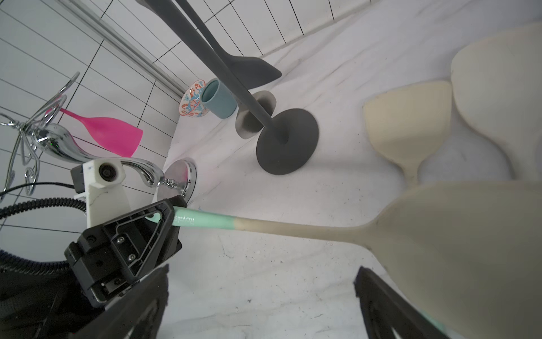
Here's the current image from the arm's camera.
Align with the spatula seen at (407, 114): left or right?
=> Right
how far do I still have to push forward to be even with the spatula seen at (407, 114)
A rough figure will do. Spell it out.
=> Nineteen centimetres
